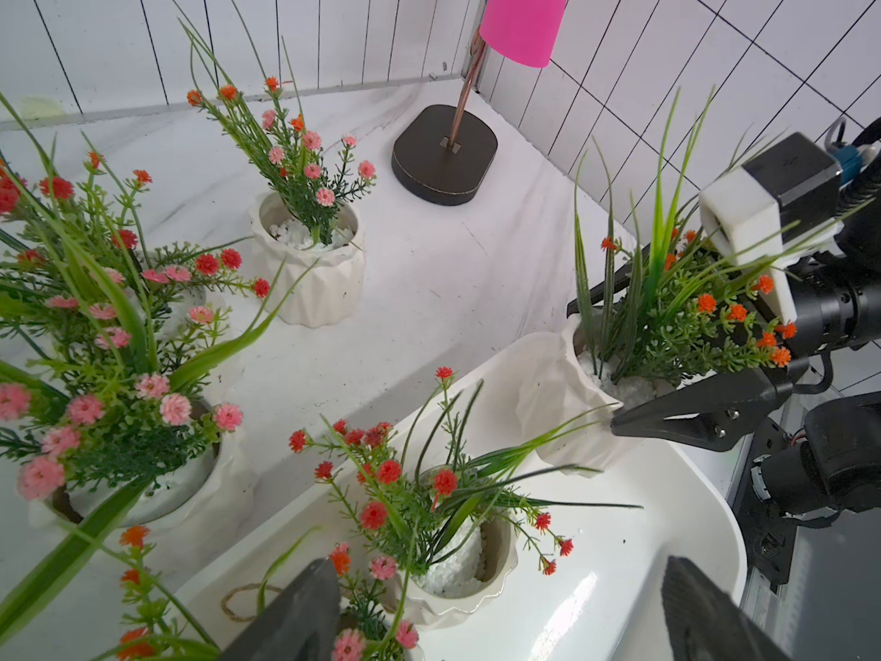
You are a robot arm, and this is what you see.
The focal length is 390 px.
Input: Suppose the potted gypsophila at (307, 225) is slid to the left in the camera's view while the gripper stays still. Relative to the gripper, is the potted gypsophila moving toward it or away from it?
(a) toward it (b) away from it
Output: (b) away from it
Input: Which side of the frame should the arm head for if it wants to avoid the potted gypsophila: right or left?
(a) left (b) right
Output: (b) right
